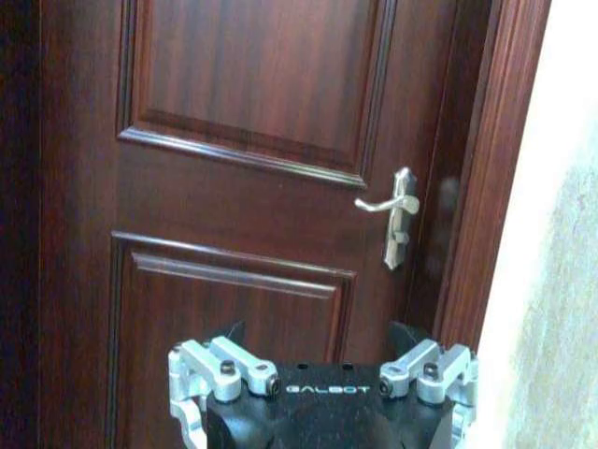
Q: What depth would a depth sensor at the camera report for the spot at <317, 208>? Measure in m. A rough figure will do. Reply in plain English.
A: In camera coordinates, the spot at <317, 208> has a depth of 0.61 metres.
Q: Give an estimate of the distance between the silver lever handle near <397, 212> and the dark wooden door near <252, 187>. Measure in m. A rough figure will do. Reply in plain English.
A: The silver lever handle near <397, 212> and the dark wooden door near <252, 187> are 0.28 metres apart.
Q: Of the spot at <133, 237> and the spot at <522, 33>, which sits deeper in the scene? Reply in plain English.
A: In this photo, of the spot at <133, 237> and the spot at <522, 33>, the more distant one is the spot at <133, 237>.
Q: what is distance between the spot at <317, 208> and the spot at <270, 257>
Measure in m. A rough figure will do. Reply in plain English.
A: The spot at <317, 208> and the spot at <270, 257> sit about 0.12 metres from each other.
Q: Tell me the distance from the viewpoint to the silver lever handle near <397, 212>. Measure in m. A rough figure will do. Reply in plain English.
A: The estimated depth of the silver lever handle near <397, 212> from the camera is 0.60 metres.
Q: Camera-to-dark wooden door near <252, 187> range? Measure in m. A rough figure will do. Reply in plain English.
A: The depth of the dark wooden door near <252, 187> is 0.59 metres.
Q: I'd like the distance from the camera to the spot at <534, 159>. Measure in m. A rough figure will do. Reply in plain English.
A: Along the camera's viewing axis, the spot at <534, 159> is 0.53 metres out.
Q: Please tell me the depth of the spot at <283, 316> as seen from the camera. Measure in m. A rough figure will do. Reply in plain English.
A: The picture puts the spot at <283, 316> at a depth of 0.63 metres.
